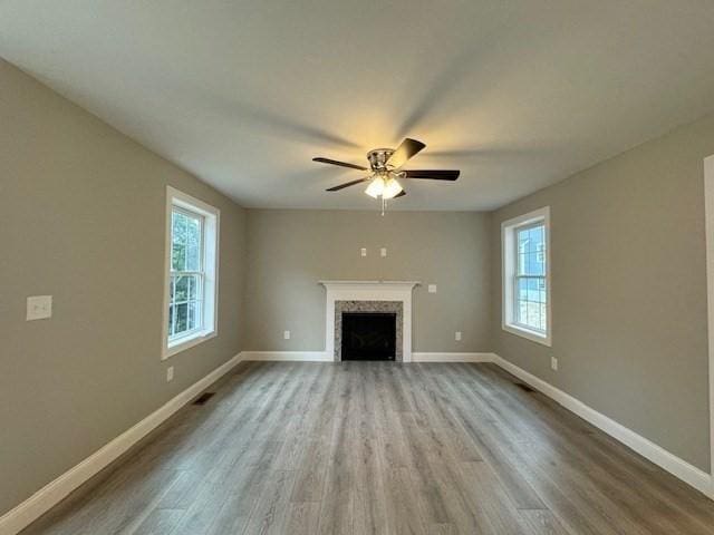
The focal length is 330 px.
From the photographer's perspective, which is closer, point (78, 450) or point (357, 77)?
point (357, 77)

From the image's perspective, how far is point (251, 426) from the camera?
2906mm

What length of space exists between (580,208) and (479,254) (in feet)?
6.82

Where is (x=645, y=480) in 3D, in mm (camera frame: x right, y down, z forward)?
(1879, 1392, 2172)

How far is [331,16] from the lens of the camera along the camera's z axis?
4.33 ft

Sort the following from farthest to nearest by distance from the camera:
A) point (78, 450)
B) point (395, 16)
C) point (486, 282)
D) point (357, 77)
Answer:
point (486, 282), point (78, 450), point (357, 77), point (395, 16)

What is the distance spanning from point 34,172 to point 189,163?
1.42m

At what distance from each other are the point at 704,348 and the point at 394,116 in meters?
2.45

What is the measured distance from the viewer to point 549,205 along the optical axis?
3775 mm

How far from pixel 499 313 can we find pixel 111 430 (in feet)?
15.6

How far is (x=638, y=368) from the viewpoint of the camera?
2586 mm

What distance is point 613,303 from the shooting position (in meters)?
2.87

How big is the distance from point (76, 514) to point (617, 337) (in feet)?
12.9

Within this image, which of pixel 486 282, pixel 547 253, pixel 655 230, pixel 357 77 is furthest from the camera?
pixel 486 282

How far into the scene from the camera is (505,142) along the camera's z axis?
99.3 inches

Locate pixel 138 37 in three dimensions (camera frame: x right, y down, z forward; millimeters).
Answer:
(-946, -999, 1445)

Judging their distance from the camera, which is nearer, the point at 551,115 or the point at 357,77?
the point at 357,77

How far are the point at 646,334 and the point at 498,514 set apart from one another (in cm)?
178

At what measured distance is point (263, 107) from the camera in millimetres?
2043

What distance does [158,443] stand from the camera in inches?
103

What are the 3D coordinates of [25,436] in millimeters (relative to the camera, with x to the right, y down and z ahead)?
(-1738, 885, 1745)

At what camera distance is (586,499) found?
6.50 feet

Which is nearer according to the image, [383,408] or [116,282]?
[116,282]
